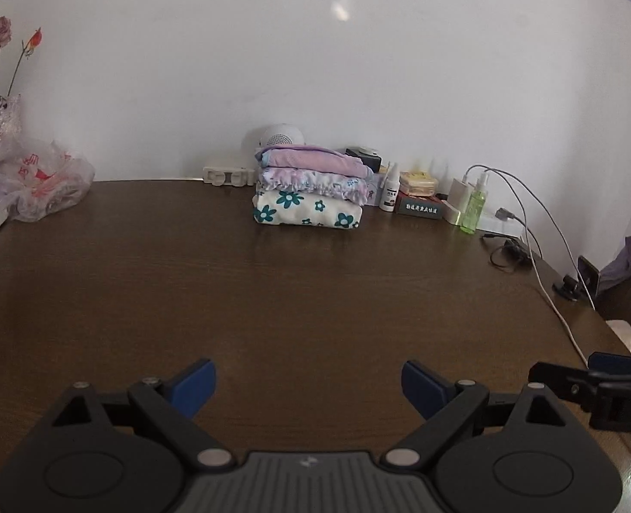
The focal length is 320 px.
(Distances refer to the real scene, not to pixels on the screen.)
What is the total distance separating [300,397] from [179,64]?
2.055 feet

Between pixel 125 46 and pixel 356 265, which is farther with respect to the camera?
pixel 125 46

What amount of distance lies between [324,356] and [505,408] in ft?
0.62

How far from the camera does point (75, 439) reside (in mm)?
50

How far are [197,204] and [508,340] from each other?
496 millimetres

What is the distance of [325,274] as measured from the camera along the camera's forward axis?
37.4 cm

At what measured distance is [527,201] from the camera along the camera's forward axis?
741mm

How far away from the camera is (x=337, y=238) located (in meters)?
0.46

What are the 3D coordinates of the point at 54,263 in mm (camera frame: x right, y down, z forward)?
(-325, -1, 303)

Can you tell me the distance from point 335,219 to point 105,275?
1.046 ft

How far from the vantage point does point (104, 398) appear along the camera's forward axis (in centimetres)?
7.8

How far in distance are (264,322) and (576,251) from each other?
110.3 cm

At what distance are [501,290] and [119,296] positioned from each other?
49.0 cm

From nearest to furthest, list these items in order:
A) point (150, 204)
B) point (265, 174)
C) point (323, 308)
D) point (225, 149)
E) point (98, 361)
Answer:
point (98, 361), point (323, 308), point (265, 174), point (150, 204), point (225, 149)

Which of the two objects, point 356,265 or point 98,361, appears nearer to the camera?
point 98,361

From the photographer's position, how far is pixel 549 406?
0.07m

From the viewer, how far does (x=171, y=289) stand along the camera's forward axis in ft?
1.00

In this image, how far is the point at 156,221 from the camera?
17.17 inches

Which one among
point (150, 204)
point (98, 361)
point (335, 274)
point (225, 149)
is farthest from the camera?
point (225, 149)

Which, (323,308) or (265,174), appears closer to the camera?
(323,308)

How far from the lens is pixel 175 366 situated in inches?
8.71

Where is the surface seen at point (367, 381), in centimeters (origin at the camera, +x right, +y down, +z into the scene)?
(4.2, 9.9, 24.0)

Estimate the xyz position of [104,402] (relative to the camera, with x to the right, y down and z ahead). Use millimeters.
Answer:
(-65, 43, 75)
